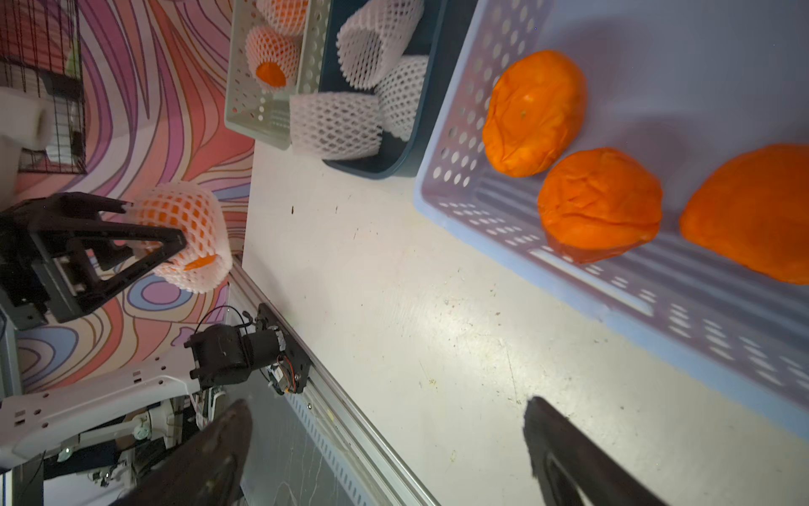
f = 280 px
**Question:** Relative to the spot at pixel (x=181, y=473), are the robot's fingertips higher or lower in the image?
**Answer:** higher

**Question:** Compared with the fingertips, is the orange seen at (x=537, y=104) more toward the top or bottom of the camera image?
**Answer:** top

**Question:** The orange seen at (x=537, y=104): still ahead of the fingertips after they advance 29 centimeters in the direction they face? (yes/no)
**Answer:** no

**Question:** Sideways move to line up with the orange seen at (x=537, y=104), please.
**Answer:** right 10 centimeters

